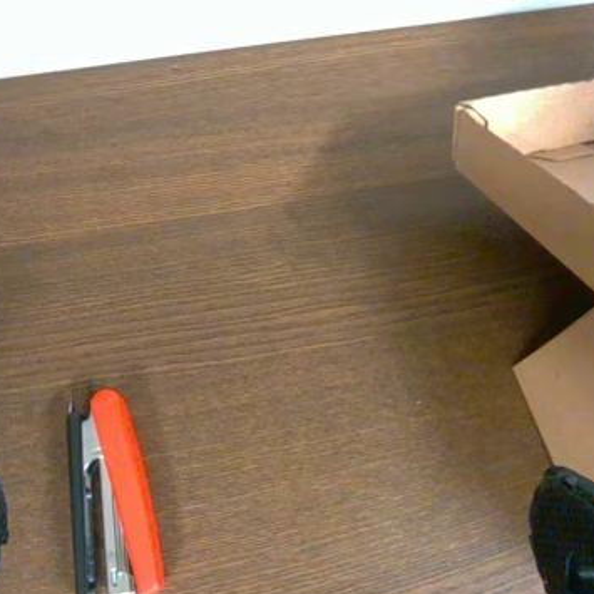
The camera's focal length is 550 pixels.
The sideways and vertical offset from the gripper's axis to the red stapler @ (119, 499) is 8 centimetres left and 14 centimetres down.
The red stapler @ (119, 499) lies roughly 20 centimetres from the fingertips.
